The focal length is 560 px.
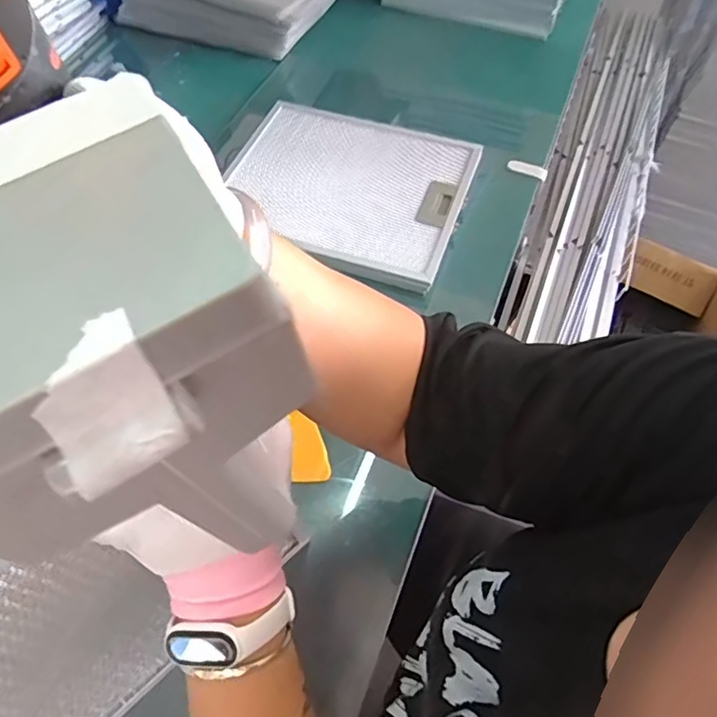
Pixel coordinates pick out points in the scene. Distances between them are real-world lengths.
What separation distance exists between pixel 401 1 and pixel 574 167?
476 mm

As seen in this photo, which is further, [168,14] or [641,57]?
[641,57]

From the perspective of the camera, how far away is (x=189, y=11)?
37.67 inches

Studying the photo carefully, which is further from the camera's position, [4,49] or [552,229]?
[552,229]

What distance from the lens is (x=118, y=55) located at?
1.09 meters

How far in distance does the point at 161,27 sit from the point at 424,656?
42.90 inches

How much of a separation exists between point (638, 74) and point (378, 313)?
121.3 centimetres

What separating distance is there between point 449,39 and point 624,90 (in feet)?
1.54

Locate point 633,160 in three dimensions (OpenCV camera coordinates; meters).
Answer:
(0.540, -0.389, 1.051)

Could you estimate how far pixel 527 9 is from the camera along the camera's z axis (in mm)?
970

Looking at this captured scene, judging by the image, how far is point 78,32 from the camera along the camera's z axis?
0.99 m

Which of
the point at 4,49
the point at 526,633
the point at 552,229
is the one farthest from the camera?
the point at 552,229

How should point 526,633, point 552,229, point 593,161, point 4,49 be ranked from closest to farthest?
point 4,49
point 526,633
point 552,229
point 593,161

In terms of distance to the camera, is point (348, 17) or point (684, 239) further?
point (684, 239)

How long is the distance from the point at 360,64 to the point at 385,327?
3.213ft

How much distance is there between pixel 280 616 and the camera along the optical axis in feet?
1.11

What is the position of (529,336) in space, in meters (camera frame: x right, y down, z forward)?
(0.313, -0.043, 0.995)

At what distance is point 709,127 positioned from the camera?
1270mm

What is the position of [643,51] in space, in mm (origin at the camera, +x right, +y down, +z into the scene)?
(650, -701, 1211)

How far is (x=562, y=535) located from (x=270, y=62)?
101.4cm

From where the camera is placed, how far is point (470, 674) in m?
0.32

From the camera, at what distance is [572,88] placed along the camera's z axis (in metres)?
1.16

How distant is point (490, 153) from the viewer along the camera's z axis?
132.7 cm
